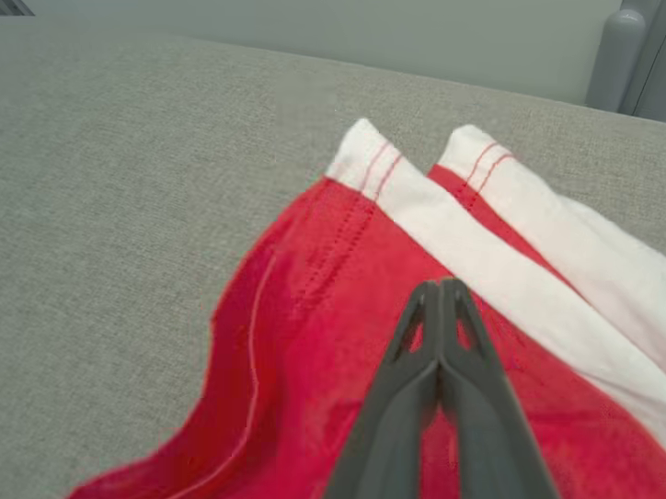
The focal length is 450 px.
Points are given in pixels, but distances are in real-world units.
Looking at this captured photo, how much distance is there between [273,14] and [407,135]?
0.474m

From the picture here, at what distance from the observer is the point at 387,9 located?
53.1 cm

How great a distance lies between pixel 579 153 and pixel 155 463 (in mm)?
220

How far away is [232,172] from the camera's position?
0.779 ft

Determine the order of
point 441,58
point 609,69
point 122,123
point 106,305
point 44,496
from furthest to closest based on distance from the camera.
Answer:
point 441,58 → point 609,69 → point 122,123 → point 106,305 → point 44,496

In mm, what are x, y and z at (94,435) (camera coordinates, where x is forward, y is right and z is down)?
(183, -86, 69)

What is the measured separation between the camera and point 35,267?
23.3 cm

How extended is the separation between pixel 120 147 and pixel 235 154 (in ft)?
0.219

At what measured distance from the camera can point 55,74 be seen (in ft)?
1.061

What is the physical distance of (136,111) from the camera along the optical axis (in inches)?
11.10

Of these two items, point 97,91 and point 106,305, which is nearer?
point 106,305

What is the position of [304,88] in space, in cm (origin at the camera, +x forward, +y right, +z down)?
(26.9, -1.5, -9.2)

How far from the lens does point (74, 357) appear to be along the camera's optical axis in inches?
7.97

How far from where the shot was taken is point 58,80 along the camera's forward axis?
12.55 inches

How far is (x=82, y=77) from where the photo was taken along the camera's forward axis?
0.315m

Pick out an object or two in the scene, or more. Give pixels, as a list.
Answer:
- garment (312, 369)

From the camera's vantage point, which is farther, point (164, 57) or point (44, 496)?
point (164, 57)

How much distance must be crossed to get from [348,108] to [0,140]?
7.92 inches
